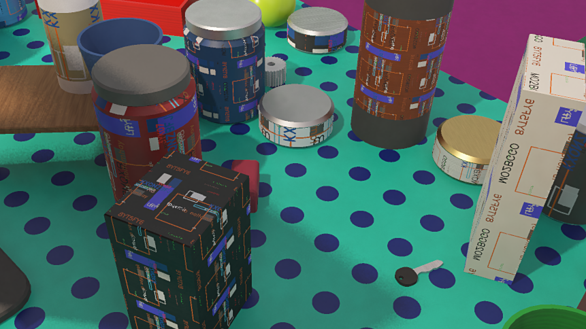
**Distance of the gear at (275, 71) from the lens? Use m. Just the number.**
0.734

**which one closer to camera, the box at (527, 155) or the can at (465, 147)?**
box

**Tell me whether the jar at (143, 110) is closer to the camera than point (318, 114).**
yes

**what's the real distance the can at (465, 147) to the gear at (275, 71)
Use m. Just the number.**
0.257

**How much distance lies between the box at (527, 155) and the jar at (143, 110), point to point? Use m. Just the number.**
0.292

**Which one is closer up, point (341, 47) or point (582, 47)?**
point (582, 47)

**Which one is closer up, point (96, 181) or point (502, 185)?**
point (502, 185)

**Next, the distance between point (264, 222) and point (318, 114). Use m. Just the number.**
0.146

